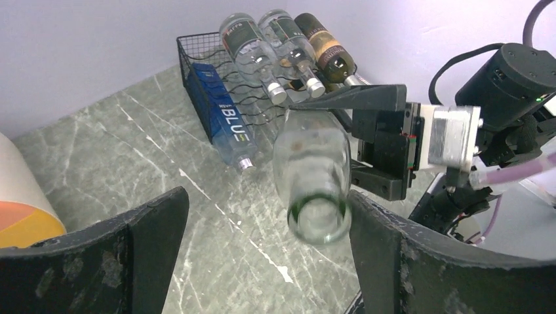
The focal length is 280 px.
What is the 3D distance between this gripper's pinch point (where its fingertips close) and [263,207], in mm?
453

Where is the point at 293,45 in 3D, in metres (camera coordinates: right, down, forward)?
(0.035, -0.244, 0.606)

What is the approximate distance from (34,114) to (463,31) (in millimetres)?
983

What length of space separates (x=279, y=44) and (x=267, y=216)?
0.368 meters

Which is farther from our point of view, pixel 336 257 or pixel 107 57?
pixel 107 57

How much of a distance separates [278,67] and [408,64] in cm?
44.1

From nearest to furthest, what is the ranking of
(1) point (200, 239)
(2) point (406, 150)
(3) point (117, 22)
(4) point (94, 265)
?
1. (4) point (94, 265)
2. (2) point (406, 150)
3. (1) point (200, 239)
4. (3) point (117, 22)

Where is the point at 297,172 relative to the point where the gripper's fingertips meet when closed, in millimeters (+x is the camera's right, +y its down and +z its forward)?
(20, -8, 42)

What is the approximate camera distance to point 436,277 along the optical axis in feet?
0.209

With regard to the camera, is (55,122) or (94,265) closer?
(94,265)

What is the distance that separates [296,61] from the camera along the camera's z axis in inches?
24.05

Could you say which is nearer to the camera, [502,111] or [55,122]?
[502,111]

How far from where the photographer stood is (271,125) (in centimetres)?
71.4

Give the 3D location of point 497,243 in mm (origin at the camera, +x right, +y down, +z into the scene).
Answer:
(507, 195, 645)

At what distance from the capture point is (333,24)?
0.902m

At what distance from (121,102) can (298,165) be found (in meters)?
0.629

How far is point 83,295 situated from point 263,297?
482 mm

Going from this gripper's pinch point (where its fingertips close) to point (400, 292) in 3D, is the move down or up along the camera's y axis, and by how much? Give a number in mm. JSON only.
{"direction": "down", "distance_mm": 22}

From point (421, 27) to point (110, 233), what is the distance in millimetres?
860

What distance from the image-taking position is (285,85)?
70.4 centimetres

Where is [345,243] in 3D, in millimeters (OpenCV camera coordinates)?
(140, 173, 581)

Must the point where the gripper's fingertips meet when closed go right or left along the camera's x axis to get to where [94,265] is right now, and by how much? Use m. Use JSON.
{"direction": "left", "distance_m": 0.041}

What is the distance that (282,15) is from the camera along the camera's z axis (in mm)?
641

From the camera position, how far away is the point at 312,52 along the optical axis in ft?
2.045

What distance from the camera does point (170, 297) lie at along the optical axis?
0.475 metres

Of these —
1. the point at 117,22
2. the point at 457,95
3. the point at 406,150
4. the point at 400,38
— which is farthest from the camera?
the point at 400,38

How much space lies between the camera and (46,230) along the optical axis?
0.382 m
